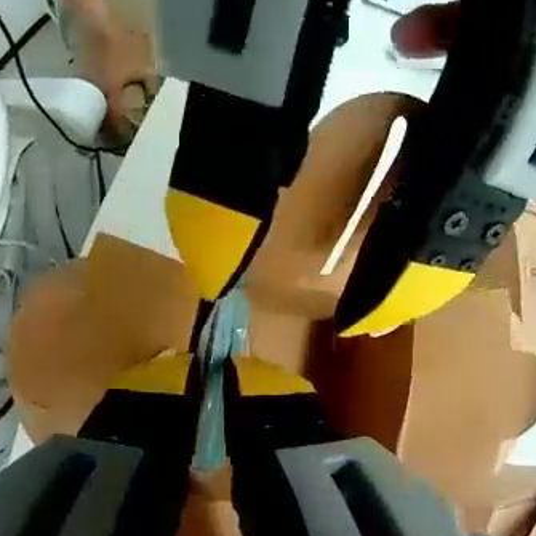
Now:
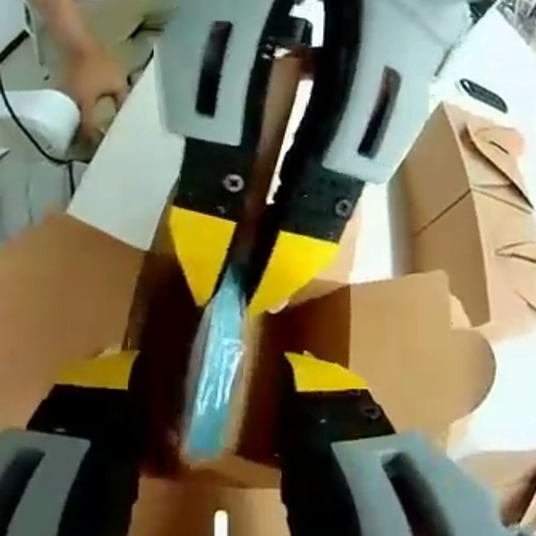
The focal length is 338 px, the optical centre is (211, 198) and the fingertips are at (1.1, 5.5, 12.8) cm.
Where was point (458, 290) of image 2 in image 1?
[516, 310]
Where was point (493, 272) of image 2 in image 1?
[527, 292]
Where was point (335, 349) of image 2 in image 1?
[398, 370]
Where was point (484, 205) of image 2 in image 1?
[523, 223]
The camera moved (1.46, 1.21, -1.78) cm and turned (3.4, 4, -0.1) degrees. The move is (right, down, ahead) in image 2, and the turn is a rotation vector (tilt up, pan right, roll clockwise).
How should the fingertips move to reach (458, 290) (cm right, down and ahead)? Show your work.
Same point in image 1: (516, 310)
Lens distortion: too large to triangulate
Estimated depth ≈ 17.6 cm
Right of the camera ≈ 16.6 cm
Down from the camera ≈ 6.1 cm
Offset = (right, down, depth) − fingertips = (16.6, 6.1, 17.6) − (1.1, 5.5, 12.8) = (15.5, 0.6, 4.8) cm
Between the fingers? no
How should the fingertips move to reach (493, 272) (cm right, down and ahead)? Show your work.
Same point in image 1: (527, 292)
Lens distortion: too large to triangulate
Estimated depth ≈ 15.3 cm
Right of the camera ≈ 17.7 cm
Down from the camera ≈ 4.6 cm
Offset = (right, down, depth) − fingertips = (17.7, 4.6, 15.3) − (1.1, 5.5, 12.8) = (16.6, -0.9, 2.5) cm
Between the fingers? no
